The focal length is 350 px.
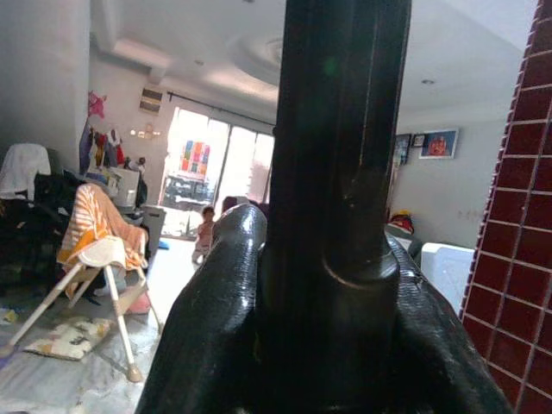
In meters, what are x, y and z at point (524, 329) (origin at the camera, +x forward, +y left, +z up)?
(0.453, -0.315, -0.160)

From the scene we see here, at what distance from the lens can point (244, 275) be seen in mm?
65

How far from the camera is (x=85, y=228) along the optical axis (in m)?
1.67

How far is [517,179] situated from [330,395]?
522 millimetres

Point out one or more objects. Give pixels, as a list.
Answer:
- high chair [103,260]

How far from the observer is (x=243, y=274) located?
0.07m

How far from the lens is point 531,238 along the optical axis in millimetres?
454

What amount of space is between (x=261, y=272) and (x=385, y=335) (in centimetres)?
2.3

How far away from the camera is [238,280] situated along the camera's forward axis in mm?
64

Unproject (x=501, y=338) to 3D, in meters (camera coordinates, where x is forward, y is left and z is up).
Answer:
(0.476, -0.300, -0.180)

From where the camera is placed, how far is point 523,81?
0.47 meters

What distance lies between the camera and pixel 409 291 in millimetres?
63

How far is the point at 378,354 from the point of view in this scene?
0.188 feet

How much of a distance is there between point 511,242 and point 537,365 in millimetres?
152

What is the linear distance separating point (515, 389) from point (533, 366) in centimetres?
4.0
